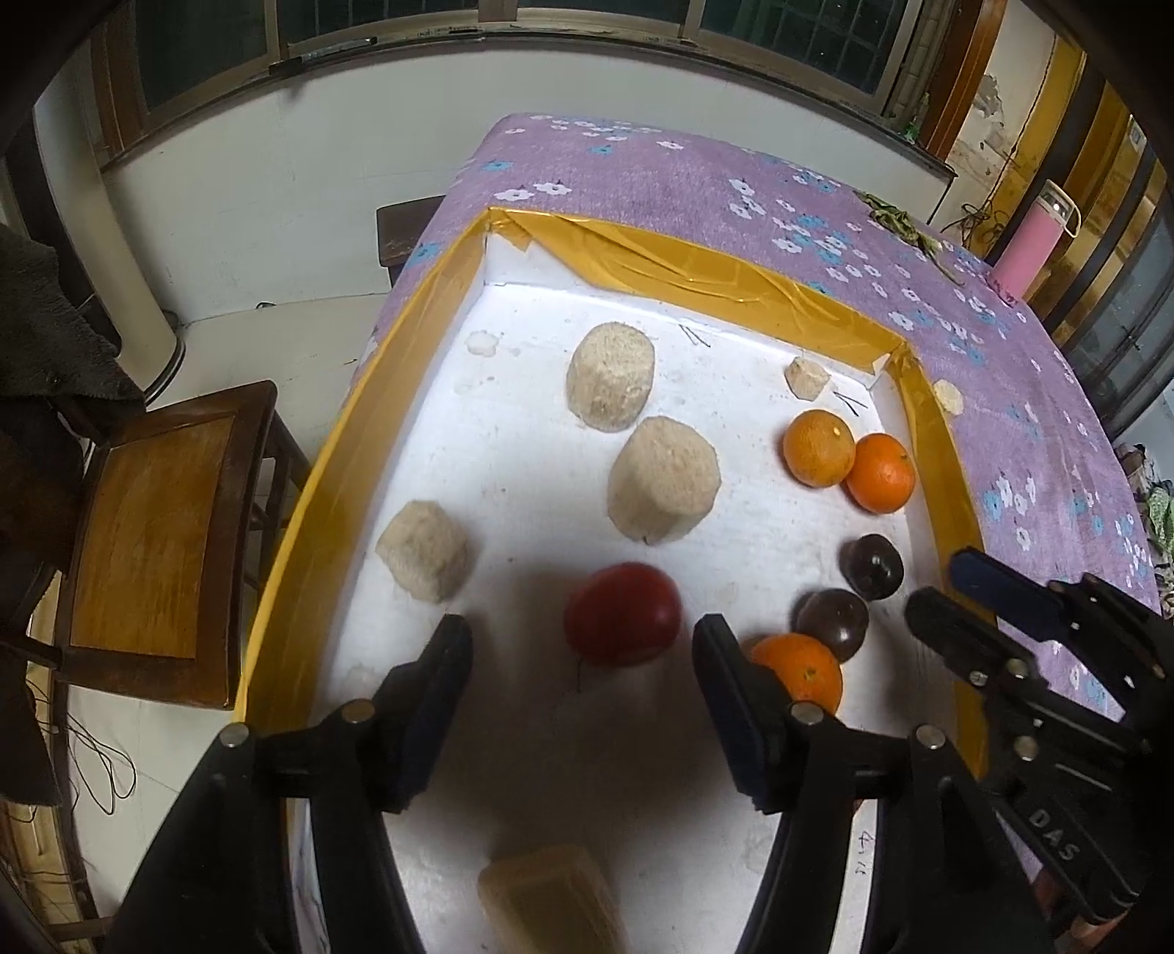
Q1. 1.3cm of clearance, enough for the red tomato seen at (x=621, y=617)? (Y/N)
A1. N.

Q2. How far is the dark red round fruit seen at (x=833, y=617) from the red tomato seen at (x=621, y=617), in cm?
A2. 7.5cm.

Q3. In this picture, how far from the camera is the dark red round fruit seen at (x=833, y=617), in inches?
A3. 5.0in.

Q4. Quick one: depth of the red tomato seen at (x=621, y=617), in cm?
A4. 10.9cm.

